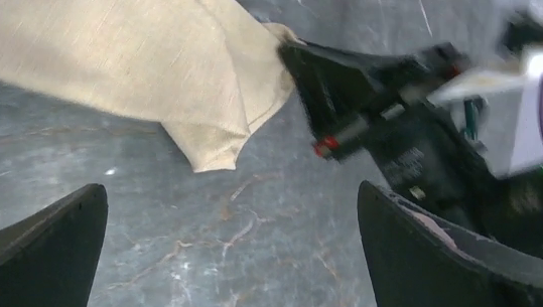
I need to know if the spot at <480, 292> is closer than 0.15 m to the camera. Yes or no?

Yes.

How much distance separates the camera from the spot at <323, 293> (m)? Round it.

0.46 m.

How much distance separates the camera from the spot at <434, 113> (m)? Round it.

0.27 m.

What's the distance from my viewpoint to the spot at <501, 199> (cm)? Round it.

24 cm.

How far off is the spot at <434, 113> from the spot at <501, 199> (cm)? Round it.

6 cm.

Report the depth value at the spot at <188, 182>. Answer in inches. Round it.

13 in.

